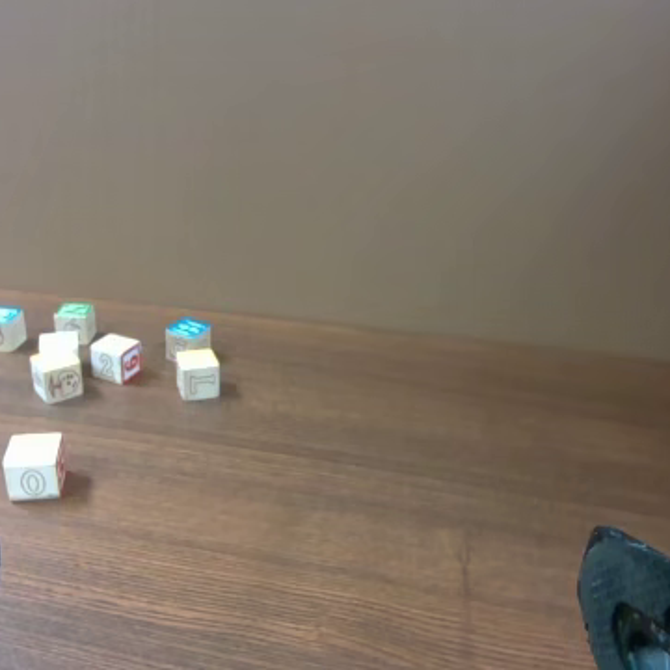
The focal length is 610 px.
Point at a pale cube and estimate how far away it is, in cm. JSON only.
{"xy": [32, 458], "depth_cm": 36.0}
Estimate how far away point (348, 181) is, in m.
0.579
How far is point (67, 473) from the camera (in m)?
0.395
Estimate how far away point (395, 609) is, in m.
0.312
